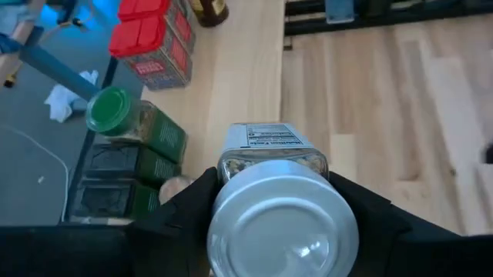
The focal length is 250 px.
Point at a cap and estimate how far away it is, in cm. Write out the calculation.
Position in the image: (283, 234)
Opposite edges: (212, 218), (354, 218)
Size in pixels = 354 - 212 = 142 px
Actual size ≈ 4.0 cm
Distance = focal length * actual size / size in pixels = 250 * 4.0 / 142 = 7.0 cm
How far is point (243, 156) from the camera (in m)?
0.094
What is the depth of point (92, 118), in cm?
21.0
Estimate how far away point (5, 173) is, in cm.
159.7
